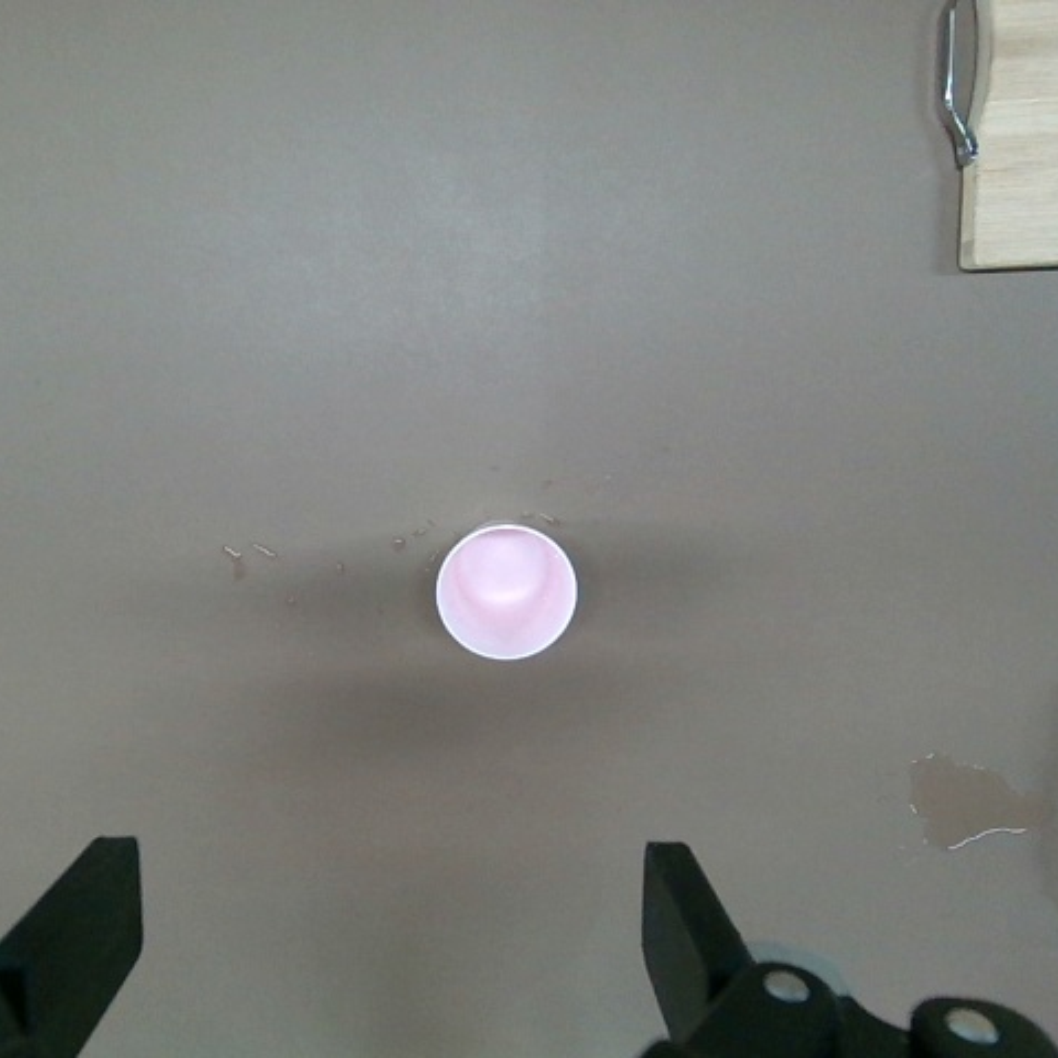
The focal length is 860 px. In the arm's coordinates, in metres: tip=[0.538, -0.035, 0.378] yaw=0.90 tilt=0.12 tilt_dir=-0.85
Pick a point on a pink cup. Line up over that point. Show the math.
Pink cup: pixel (508, 594)
Going straight down, the gripper lands at: (445, 514)
Gap right in the picture ≈ 0.038 m
Gap up in the picture ≈ -0.046 m
Picture right, in the arm's axes = (cos(yaw), sin(yaw)) = (cos(0.90), sin(0.90)) = (0.622, 0.783)
Picture up, in the arm's axes = (-sin(yaw), cos(yaw)) = (-0.783, 0.622)
Move = gap right · picture right + gap up · picture up = 0.038 · (0.622, 0.783) + (-0.046) · (-0.783, 0.622) = (0.060, 0.001) m
Goal = tip + move = (0.538, -0.035) + (0.060, 0.001) = (0.598, -0.034) m
Length of the move = √(0.060² + 0.001²) = 0.060 m
Lined up before moving (within 0.02 m)? 0.060 ≥ 0.02, so no
